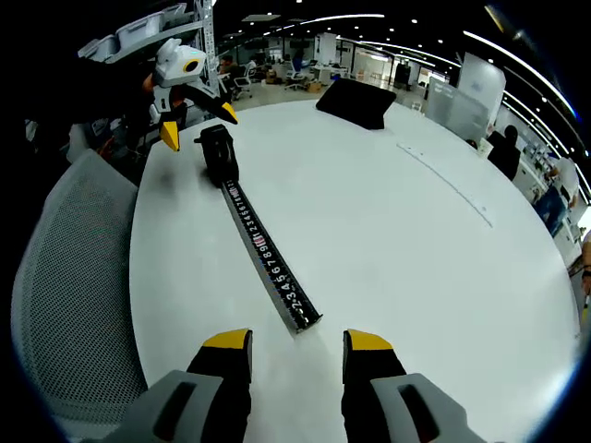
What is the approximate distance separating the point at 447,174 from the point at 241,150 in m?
0.44

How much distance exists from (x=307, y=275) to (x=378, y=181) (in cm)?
20.0

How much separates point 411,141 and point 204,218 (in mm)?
511

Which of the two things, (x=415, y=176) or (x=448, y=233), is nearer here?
(x=448, y=233)

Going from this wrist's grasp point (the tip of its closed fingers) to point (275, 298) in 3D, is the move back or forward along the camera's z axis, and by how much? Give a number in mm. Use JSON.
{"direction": "forward", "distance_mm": 51}

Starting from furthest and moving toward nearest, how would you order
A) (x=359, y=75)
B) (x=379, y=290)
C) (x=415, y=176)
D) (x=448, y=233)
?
(x=359, y=75), (x=415, y=176), (x=448, y=233), (x=379, y=290)

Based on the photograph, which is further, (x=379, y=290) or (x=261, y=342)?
(x=379, y=290)

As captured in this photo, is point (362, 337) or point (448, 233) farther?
point (448, 233)

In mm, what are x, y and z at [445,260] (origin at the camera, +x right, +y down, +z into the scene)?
(193, 34, 201)

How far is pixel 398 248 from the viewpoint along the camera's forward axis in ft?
0.70

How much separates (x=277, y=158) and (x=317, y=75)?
14.617 ft

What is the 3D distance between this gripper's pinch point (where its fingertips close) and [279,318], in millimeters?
46

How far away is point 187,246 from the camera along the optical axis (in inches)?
8.32

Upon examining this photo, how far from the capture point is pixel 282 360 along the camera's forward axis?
14.1 centimetres

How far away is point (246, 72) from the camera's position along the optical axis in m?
3.07

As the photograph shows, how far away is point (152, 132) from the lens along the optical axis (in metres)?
0.76

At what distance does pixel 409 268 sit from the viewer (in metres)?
0.20

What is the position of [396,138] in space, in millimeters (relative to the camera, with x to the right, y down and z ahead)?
(251, -243, 409)

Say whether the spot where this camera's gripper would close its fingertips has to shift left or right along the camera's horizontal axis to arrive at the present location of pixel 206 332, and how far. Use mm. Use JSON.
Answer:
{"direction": "left", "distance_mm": 90}

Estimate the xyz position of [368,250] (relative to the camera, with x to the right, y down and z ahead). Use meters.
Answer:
(0.080, 0.018, 0.210)

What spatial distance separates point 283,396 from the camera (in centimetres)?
12.0

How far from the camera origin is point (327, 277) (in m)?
0.19

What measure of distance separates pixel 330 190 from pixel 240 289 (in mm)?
178

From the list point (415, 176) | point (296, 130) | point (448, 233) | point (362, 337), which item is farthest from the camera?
point (296, 130)

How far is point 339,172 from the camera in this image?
0.30 meters

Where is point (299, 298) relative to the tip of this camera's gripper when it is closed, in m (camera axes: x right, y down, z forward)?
(-0.002, -0.006, 0.040)

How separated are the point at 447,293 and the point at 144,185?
1.771 feet
